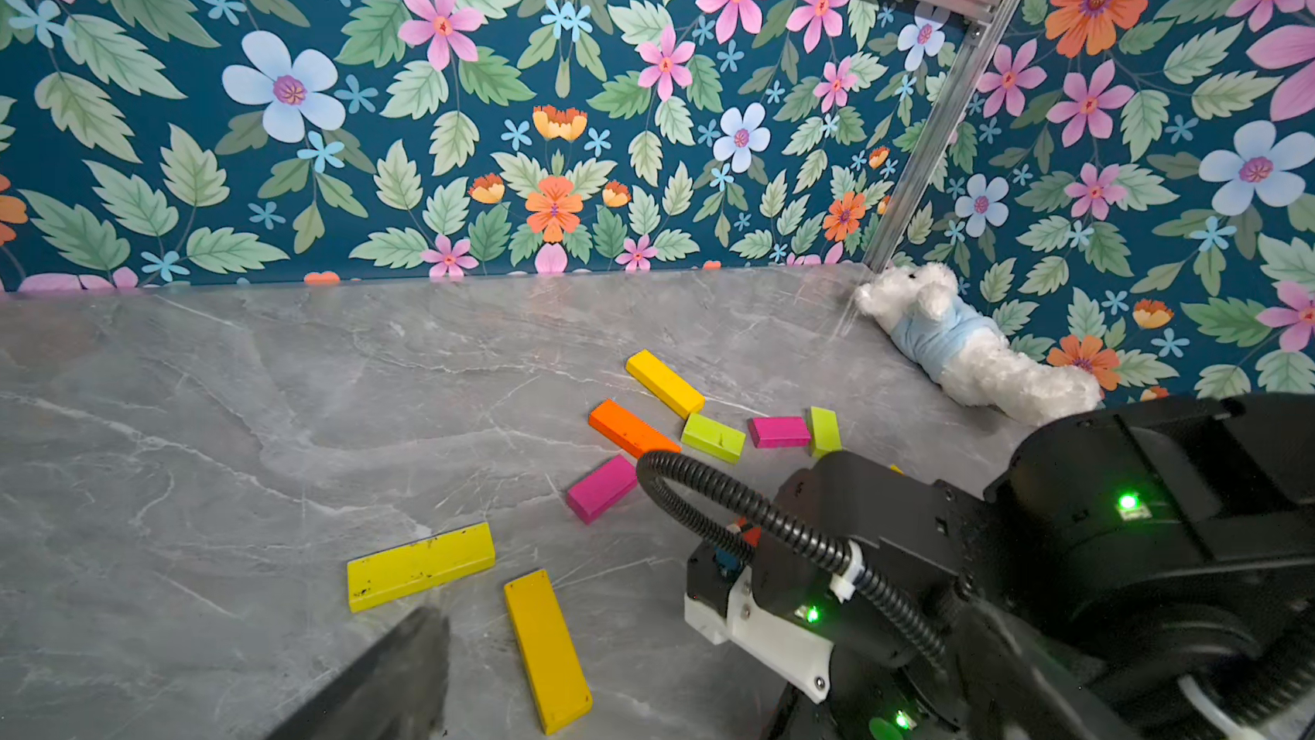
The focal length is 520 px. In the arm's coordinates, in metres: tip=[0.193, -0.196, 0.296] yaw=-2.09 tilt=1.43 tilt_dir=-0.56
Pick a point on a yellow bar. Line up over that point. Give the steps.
Yellow bar: at (553, 667)
Going straight down, the gripper lands: below the picture
Offset right in the picture ≈ -0.031 m
Offset up in the picture ≈ 0.105 m
Picture right, in the arm's axes = (cos(yaw), sin(yaw)) = (cos(-2.09), sin(-2.09)) = (-0.496, -0.868)
Picture up, in the arm's axes = (-sin(yaw), cos(yaw)) = (0.868, -0.496)
Move = offset right · picture right + offset up · picture up = -0.031 · (-0.496, -0.868) + 0.105 · (0.868, -0.496) = (0.107, -0.025) m
Goal = tip + move = (0.193, -0.196) + (0.107, -0.025) = (0.300, -0.221) m
Distance to move = √(0.107² + (-0.025)²) = 0.110 m
Lined up already (within 0.02 m)? 0.110 ≥ 0.02, so no
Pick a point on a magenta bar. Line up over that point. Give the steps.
Magenta bar: at (774, 432)
Going straight down, the gripper lands: below the picture
Offset right in the picture ≈ 0.137 m
Offset up in the picture ≈ 0.334 m
Picture right, in the arm's axes = (cos(yaw), sin(yaw)) = (cos(-2.09), sin(-2.09)) = (-0.496, -0.868)
Picture up, in the arm's axes = (-sin(yaw), cos(yaw)) = (0.868, -0.496)
Move = offset right · picture right + offset up · picture up = 0.137 · (-0.496, -0.868) + 0.334 · (0.868, -0.496) = (0.222, -0.285) m
Goal = tip + move = (0.193, -0.196) + (0.222, -0.285) = (0.415, -0.481) m
Distance to move = √(0.222² + (-0.285)²) = 0.361 m
Lined up already (within 0.02 m)? 0.361 ≥ 0.02, so no
